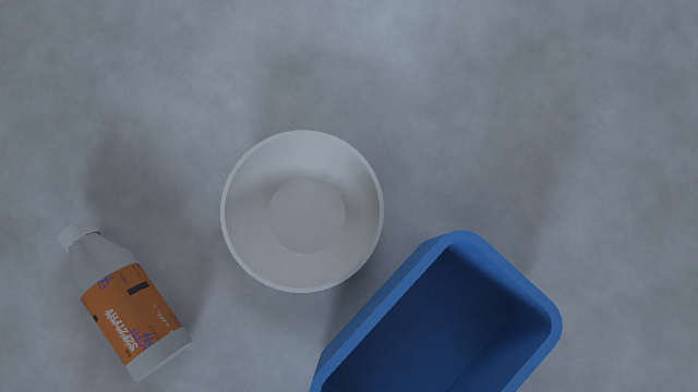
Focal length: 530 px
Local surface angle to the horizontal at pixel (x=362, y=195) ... 56°
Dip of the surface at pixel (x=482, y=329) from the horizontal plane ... 0°
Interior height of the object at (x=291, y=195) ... 44 mm
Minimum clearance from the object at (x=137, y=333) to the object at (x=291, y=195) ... 73 mm
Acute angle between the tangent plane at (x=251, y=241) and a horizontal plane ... 55°
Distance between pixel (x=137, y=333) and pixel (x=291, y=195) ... 168 mm
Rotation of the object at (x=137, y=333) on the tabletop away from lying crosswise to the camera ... 53°
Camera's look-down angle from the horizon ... 83°
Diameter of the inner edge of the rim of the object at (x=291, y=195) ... 126 mm
